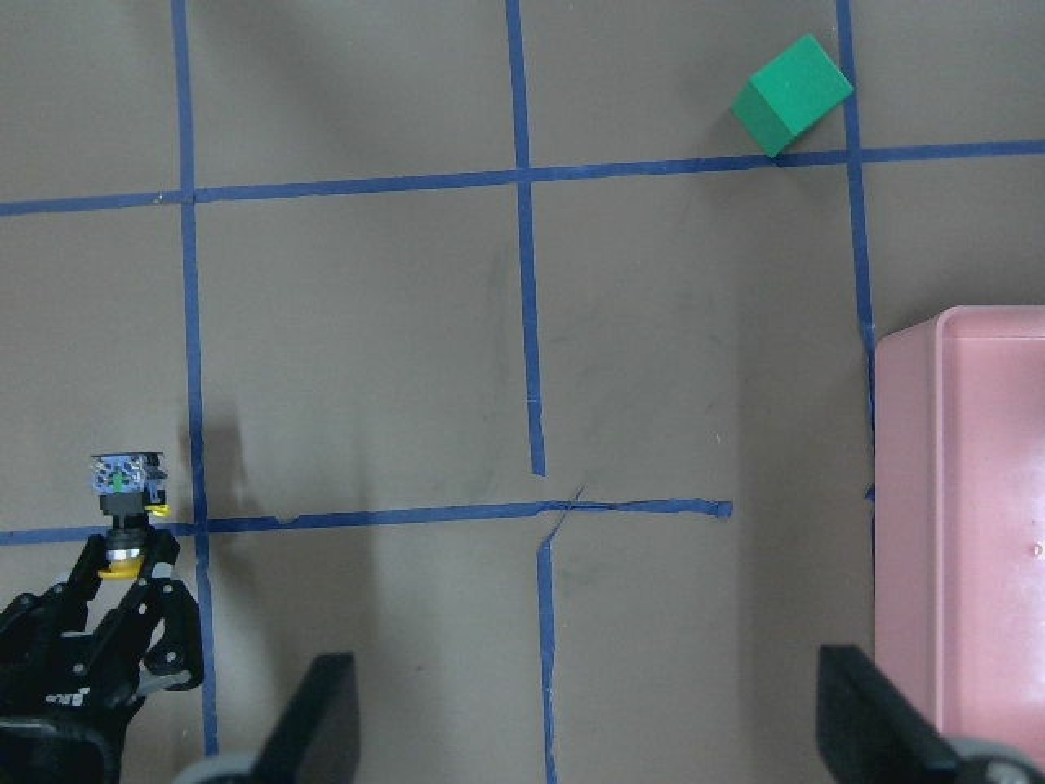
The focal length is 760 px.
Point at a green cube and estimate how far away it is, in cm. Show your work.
Position in the image: (781, 102)
Opposite edges: (766, 66), (813, 123)
Apparent span = √((813 - 766)² + (123 - 66)²) = 74 px
Real span ≈ 4.7 cm
Depth = focal length × real span / apparent span = 760 × 4.7 / 74 = 48.3 cm
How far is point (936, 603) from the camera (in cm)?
43.3
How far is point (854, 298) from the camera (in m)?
0.53
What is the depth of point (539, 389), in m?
0.54
